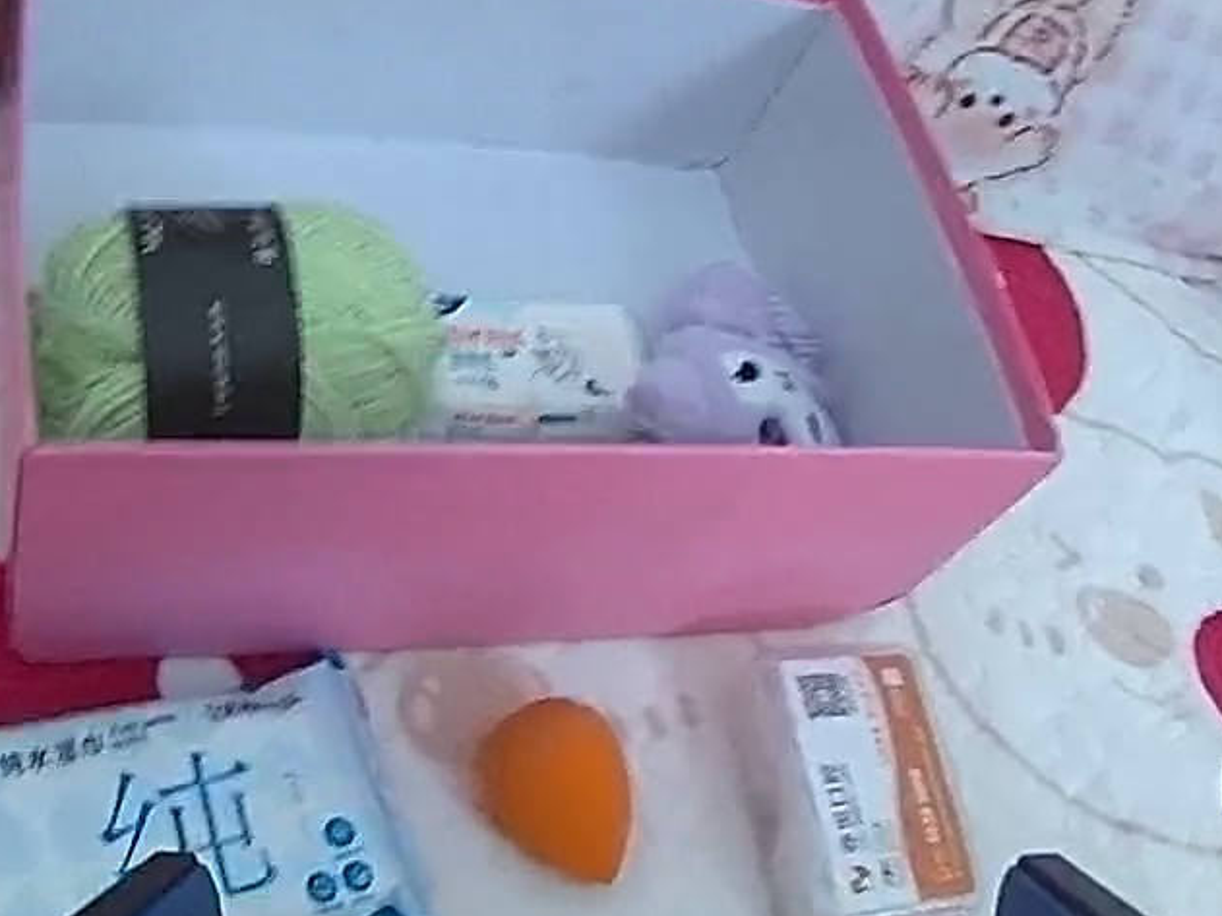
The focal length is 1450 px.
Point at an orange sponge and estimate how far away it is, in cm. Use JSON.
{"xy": [562, 810], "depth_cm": 38.8}
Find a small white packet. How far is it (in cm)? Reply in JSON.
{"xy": [545, 368], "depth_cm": 46.1}
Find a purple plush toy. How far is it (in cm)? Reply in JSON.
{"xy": [746, 380], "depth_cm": 46.9}
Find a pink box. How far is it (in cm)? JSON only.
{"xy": [504, 547], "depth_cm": 36.9}
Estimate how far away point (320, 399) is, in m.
0.380
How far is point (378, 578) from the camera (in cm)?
37.2
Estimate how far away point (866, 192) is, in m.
0.489
